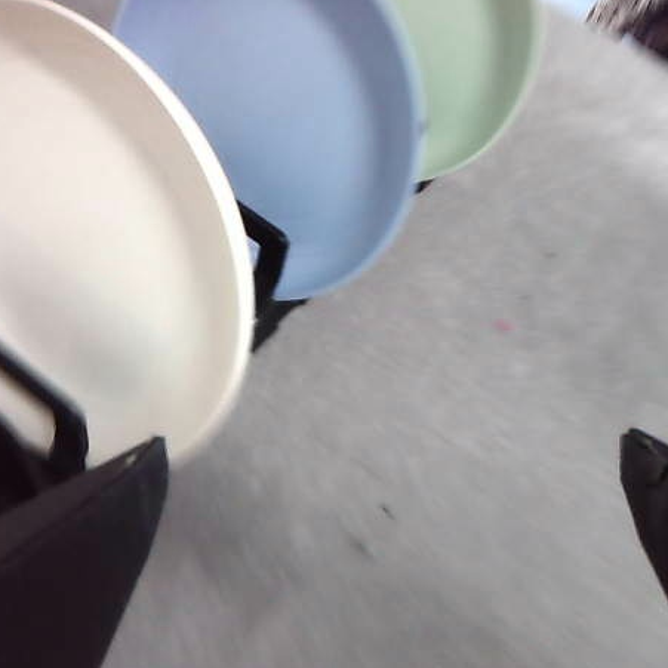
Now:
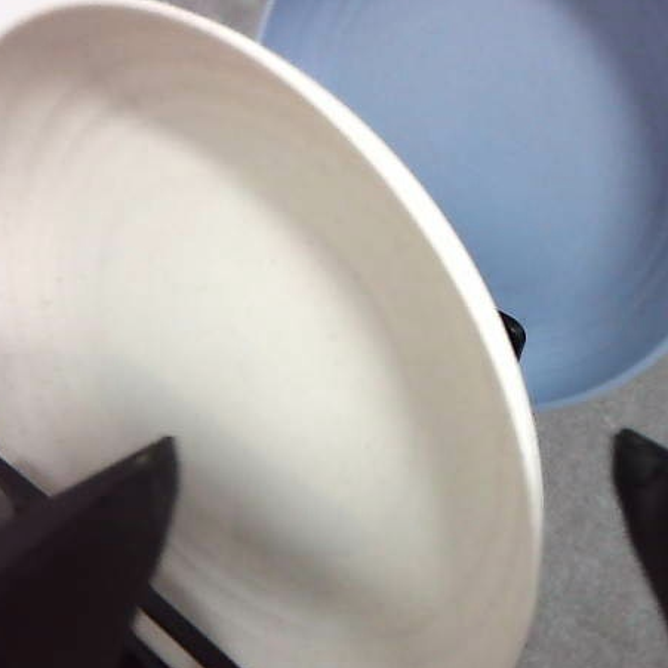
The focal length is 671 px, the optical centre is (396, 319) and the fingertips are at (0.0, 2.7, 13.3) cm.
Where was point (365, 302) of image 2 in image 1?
[173, 192]
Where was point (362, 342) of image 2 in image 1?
[169, 215]
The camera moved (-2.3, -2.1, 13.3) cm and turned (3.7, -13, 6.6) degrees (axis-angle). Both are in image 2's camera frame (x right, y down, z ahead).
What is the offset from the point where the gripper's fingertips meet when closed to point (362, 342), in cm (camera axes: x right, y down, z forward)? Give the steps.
Match in image 1: (169, 215)
Lens distortion: small
Without the rotation = (169, 215) rotated by (-3.7, 13, -6.6) degrees = (323, 280)
Parallax in y = 280 − 342 = -62 px
Pixels from centre = 280 − 319 = -39 px
Depth = (focal length × move down − pixels from centre × move ahead) ÷ parallax = (671 × (-2.1) − (-39) × 13.3) ÷ (-62) = (-1409.1 − (-518.7)) ÷ (-62) = -890.4 ÷ (-62) = 14.4 cm
Right of the camera = (x − centre x) × depth ÷ focal length = (362 − 396) × 14.4 ÷ 671 = -0.7 cm
Down from the camera = (y − centre y) × depth ÷ focal length = (342 − 319) × 14.4 ÷ 671 = 0.5 cm
From the fingertips = (right, down, depth) − fingertips = (-0.7, 0.5, 14.4) − (0.0, 2.7, 13.3) = (-0.7, -2.2, 1.1) cm
Between the fingers? no
